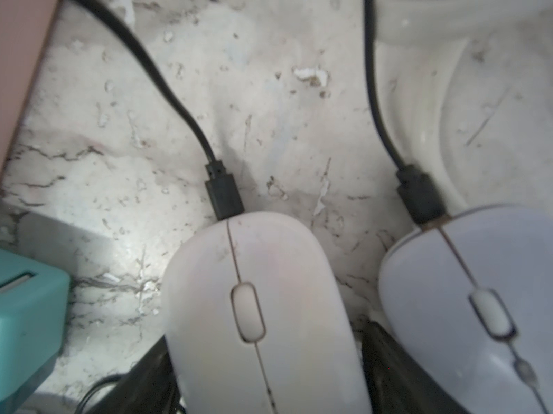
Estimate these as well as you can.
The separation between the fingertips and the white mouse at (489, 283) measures 7.5cm.
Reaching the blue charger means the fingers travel 8.2cm to the left, 3.3cm up and 1.1cm back.
